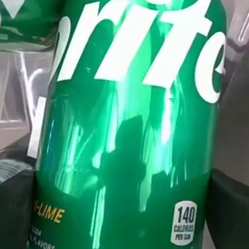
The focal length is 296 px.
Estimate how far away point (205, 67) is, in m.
0.09
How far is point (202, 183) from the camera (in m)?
0.09
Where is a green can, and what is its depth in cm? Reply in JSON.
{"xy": [127, 140], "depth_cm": 7.9}
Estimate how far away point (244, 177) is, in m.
0.16
